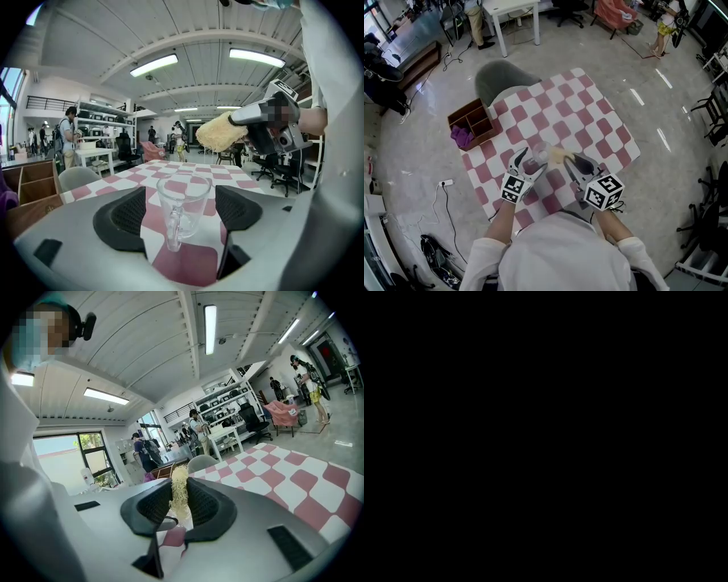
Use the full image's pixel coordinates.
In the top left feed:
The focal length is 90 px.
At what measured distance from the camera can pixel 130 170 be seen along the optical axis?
40.4 cm

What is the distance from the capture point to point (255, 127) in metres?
0.135

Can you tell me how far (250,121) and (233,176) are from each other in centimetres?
32.7

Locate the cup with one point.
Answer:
[183,207]

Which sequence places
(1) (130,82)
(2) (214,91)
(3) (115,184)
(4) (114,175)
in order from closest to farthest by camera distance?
(3) (115,184)
(4) (114,175)
(1) (130,82)
(2) (214,91)

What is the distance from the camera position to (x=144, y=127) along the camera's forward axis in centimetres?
536.1

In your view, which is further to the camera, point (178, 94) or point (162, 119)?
point (162, 119)

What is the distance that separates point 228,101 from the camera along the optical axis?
12.262 ft

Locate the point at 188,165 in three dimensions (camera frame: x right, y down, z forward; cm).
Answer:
(3.6, 12.6, 52.3)

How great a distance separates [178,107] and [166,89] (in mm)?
2020

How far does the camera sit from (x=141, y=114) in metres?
5.092

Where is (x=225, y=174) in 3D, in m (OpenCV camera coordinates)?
(0.211, 0.141, 0.382)

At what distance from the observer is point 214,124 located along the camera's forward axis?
0.428 feet

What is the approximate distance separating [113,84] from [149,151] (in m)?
2.745

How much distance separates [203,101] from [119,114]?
3779 mm

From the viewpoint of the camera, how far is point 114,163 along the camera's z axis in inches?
86.97

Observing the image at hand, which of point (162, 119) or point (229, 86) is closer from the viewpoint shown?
point (229, 86)

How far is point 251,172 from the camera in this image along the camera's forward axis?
204.2 cm
